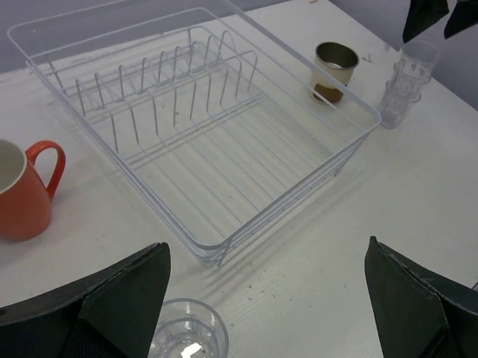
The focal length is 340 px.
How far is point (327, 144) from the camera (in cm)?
56.7
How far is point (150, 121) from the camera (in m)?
0.53
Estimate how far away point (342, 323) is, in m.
0.41
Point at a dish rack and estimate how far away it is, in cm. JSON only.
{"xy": [192, 97], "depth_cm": 57.1}
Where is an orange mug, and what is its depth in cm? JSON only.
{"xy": [26, 210], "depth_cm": 35.4}
